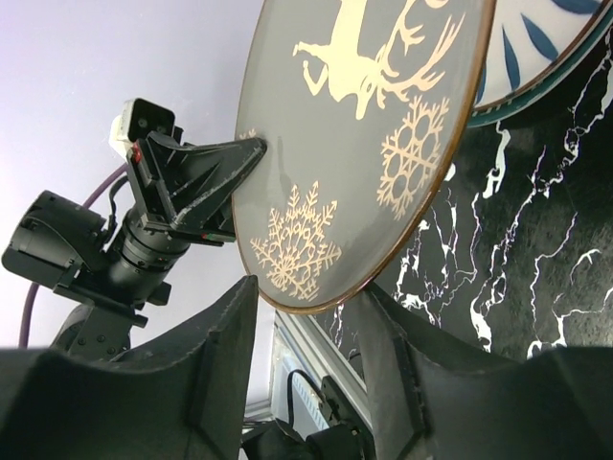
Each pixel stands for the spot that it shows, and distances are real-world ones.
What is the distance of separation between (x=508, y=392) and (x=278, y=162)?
0.197 meters

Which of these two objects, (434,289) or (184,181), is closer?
(184,181)

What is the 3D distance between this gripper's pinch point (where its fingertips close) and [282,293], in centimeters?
3.3

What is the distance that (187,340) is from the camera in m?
0.082

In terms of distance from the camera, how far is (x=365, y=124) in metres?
0.150

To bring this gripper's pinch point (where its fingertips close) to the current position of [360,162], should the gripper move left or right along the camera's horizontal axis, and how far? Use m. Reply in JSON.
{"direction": "right", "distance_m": 0.022}

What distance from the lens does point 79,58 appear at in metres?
0.446

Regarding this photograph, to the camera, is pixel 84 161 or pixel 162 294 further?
pixel 84 161

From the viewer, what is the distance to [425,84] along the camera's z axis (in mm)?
115

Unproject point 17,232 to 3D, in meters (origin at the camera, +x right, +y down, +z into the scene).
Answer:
(-0.233, -0.001, 0.295)

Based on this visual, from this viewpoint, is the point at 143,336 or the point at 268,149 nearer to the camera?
the point at 268,149

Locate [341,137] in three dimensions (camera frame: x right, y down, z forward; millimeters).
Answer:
(14, -43, 169)

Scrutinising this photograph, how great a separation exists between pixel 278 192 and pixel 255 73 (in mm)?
99

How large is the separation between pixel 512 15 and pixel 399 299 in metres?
0.266

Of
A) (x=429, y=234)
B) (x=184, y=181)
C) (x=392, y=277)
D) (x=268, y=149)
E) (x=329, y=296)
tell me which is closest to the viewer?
(x=329, y=296)

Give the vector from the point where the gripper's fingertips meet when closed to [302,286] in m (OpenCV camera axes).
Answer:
(-0.002, 0.004, 0.018)

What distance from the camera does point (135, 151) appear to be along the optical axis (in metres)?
0.305

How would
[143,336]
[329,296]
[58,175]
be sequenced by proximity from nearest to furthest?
[329,296], [58,175], [143,336]

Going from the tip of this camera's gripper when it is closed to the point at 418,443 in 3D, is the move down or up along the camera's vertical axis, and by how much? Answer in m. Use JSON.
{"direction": "down", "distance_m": 0.020}

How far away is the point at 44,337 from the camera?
0.575 metres

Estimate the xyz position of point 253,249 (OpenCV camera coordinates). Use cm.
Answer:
(-3.4, 0.9, 22.3)

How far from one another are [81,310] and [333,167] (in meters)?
0.271

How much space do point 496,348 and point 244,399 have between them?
0.805 ft

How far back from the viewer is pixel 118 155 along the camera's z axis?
0.508m

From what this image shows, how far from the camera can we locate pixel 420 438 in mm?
67

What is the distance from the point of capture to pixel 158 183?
0.924ft

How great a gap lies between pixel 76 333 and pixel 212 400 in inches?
11.08
